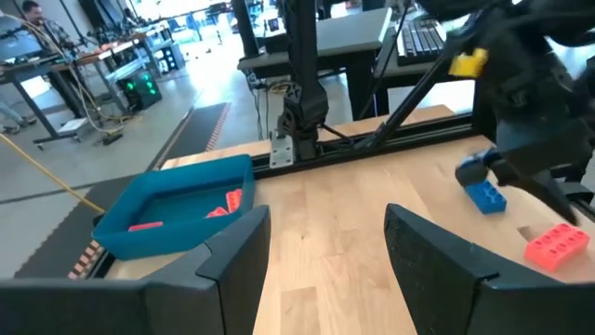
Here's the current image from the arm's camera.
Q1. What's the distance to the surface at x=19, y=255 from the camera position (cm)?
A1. 204.7 centimetres

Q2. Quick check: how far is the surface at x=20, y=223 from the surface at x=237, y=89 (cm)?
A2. 274.3 centimetres

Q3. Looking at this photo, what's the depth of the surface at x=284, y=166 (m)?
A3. 0.627 metres

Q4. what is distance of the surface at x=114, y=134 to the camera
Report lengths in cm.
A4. 362.6 centimetres

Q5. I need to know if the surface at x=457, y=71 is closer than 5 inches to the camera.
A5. no

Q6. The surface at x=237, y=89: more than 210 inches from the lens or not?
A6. no

